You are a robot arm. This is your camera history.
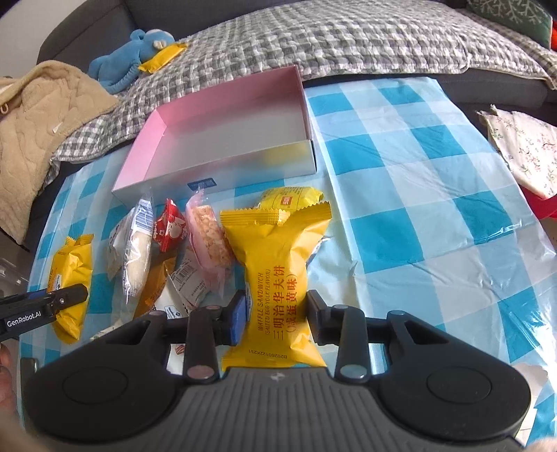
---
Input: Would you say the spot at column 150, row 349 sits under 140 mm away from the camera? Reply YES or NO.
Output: YES.
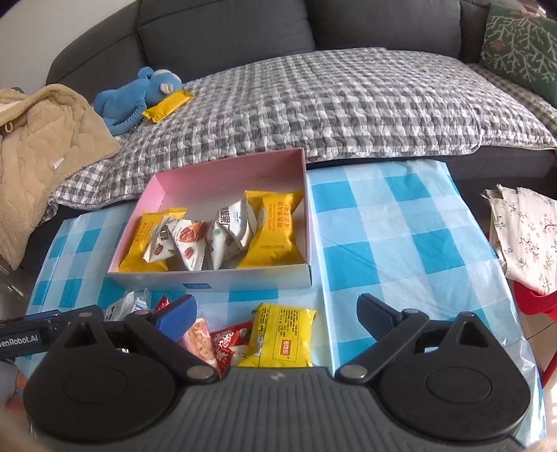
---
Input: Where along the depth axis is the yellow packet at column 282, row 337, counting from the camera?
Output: Around 205 mm.
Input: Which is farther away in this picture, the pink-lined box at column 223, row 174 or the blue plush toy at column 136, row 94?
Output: The blue plush toy.
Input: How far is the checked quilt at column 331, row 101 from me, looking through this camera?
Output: Around 386 mm.
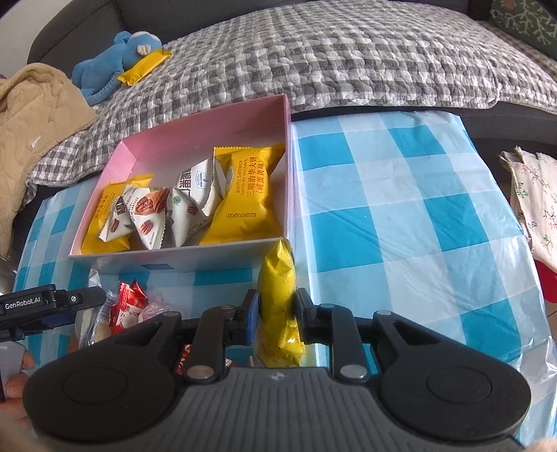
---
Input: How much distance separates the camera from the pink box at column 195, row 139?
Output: Around 329 mm.
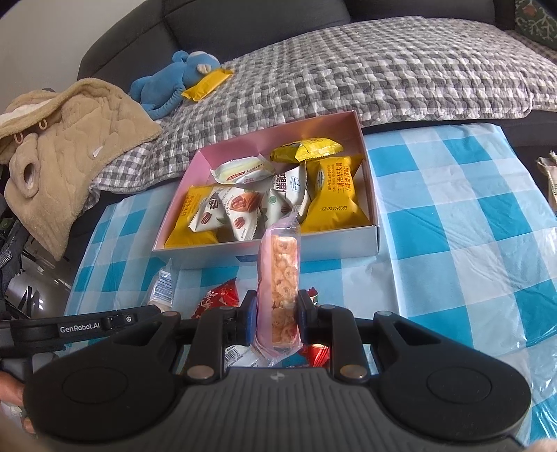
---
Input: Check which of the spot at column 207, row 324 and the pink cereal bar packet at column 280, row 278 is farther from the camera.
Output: The pink cereal bar packet at column 280, row 278.
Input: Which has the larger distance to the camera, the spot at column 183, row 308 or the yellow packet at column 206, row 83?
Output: The yellow packet at column 206, row 83.
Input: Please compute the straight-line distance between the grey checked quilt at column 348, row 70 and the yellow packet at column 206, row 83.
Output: Around 363 mm.
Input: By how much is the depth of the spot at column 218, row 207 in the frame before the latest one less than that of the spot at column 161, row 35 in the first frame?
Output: 291 mm.
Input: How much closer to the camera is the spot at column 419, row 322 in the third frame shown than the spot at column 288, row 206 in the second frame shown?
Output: 125 mm.
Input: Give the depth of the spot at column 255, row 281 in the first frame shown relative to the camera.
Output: Around 131 mm.
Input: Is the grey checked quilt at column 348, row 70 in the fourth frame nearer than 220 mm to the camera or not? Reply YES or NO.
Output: NO.
